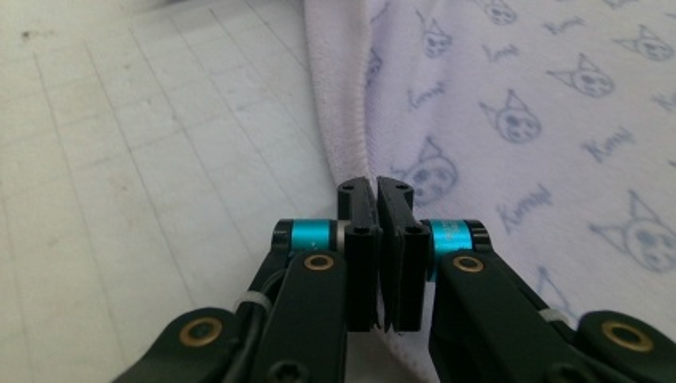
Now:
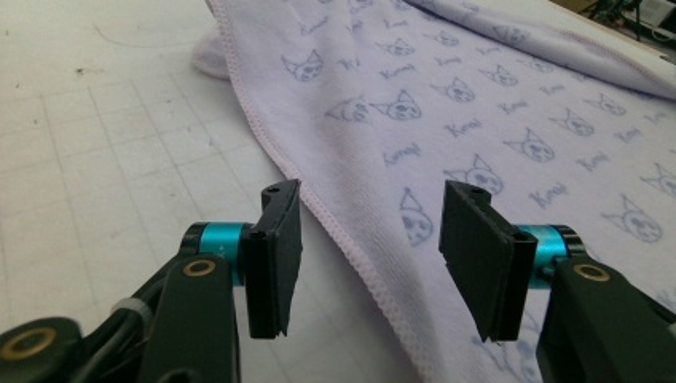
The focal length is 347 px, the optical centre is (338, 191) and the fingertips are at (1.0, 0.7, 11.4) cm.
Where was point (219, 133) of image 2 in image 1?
[184, 103]
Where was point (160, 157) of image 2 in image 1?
[112, 139]
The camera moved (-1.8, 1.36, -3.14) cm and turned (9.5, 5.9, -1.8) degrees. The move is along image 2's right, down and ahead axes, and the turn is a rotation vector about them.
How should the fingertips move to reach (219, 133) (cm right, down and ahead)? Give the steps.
Match in image 1: (184, 103)
Lens distortion: small
Without the rotation = (184, 103) rotated by (-9.5, -5.9, 1.8) degrees = (146, 154)
Shift in x = 146 - 219 = -73 px
Pixels from centre = 146 - 338 = -192 px
Depth = (focal length × move right - pixels from centre × move ahead) / shift = (347 × (-1.8) - (-192) × (-3.14)) / (-73) = (-624.6 - 602.88) / (-73) = -1227.48 / (-73) = 16.8 cm
Right of the camera = (x - centre x) × depth / focal length = (219 - 338) × 16.8 / 347 = -5.8 cm
Down from the camera = (y - centre y) × depth / focal length = (133 - 191) × 16.8 / 347 = -2.8 cm
From the fingertips = (right, down, depth) - fingertips = (-5.8, -2.8, 16.8) - (1.0, 0.7, 11.4) = (-6.8, -3.5, 5.4) cm
Between the fingers? no
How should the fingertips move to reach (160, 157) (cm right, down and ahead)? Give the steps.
Match in image 1: (112, 139)
Lens distortion: small
Without the rotation = (112, 139) rotated by (-9.5, -5.9, 1.8) degrees = (62, 187)
Shift in x = 62 - 160 = -98 px
Pixels from centre = 62 - 338 = -276 px
Depth = (focal length × move right - pixels from centre × move ahead) / shift = (347 × (-1.8) - (-276) × (-3.14)) / (-98) = (-624.6 - 866.64) / (-98) = -1491.24 / (-98) = 15.2 cm
Right of the camera = (x - centre x) × depth / focal length = (160 - 338) × 15.2 / 347 = -7.8 cm
Down from the camera = (y - centre y) × depth / focal length = (157 - 191) × 15.2 / 347 = -1.5 cm
From the fingertips = (right, down, depth) - fingertips = (-7.8, -1.5, 15.2) - (1.0, 0.7, 11.4) = (-8.8, -2.2, 3.8) cm
Between the fingers? no
